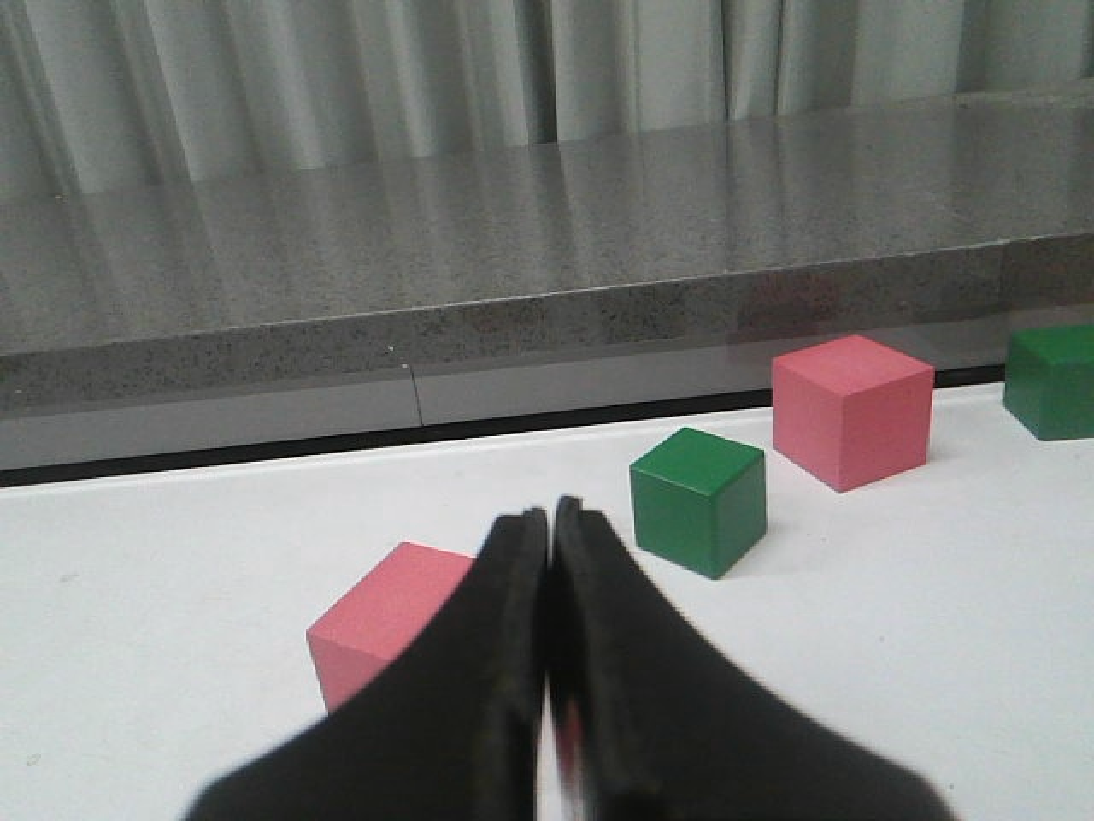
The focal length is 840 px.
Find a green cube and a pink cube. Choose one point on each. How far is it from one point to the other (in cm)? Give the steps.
Green cube: at (1055, 382), depth ≈ 46.6 cm
Pink cube: at (385, 618), depth ≈ 31.7 cm
Gap across the image ≈ 35.2 cm
Depth gap = 46.6 − 31.7 = 14.9 cm
Straight-line distance = √(gap across the image² + depth gap²) = √(35.2² + 14.9²) = 38.2 cm
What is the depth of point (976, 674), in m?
0.34
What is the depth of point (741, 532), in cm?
41.1
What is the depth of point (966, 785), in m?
0.29
